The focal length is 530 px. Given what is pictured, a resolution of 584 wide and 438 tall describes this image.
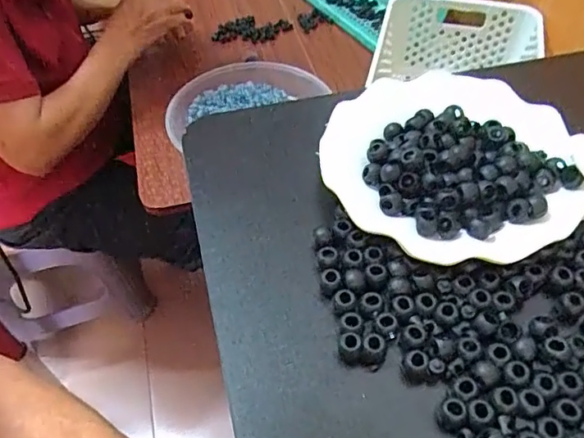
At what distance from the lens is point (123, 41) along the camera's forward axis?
77.7 centimetres

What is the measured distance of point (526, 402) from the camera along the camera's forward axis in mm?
272

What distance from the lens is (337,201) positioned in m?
0.360

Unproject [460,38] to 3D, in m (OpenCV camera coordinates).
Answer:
(0.245, -0.262, 0.779)

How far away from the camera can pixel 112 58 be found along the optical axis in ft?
2.545

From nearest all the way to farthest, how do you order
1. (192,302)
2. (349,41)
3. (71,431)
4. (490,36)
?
(71,431)
(490,36)
(349,41)
(192,302)

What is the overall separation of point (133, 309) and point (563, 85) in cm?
91.3

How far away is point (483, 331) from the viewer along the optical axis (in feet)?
0.979

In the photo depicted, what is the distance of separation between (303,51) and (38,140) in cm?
46.5

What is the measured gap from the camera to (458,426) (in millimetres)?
267

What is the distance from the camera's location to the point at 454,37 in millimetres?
780

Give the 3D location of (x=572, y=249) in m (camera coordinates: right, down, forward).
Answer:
(0.178, 0.019, 0.335)

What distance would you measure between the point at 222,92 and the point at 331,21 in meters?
0.272

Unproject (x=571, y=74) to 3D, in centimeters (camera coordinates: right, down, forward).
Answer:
(27.2, -14.1, 51.9)

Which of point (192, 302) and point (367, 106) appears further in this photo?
point (192, 302)

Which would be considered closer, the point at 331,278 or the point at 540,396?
the point at 540,396

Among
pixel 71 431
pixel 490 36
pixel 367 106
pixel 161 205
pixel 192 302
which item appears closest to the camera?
pixel 71 431

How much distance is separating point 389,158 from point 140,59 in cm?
55.6

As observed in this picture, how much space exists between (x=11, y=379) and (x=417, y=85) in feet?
1.137

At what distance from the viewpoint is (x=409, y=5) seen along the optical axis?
740 mm

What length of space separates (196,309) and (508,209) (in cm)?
89.3

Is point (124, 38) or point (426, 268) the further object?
point (124, 38)

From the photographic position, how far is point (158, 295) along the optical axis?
111.9 cm
